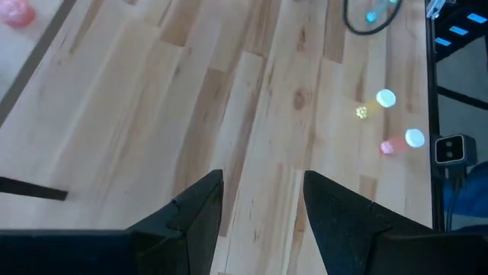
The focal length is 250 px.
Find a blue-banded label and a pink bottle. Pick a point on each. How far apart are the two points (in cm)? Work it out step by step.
Blue-banded label: at (446, 42), depth ~ 67.9 cm
Pink bottle: at (397, 144), depth ~ 37.5 cm
Offset across the image ~ 42.8 cm
Depth offset = 67.9 - 37.5 = 30.4 cm
Total distance = sqrt(offset across the image**2 + depth offset**2) = sqrt(42.8**2 + 30.4**2) = 52.5 cm
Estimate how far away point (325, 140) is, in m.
0.389
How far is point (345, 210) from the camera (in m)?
0.073
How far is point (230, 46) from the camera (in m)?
0.398
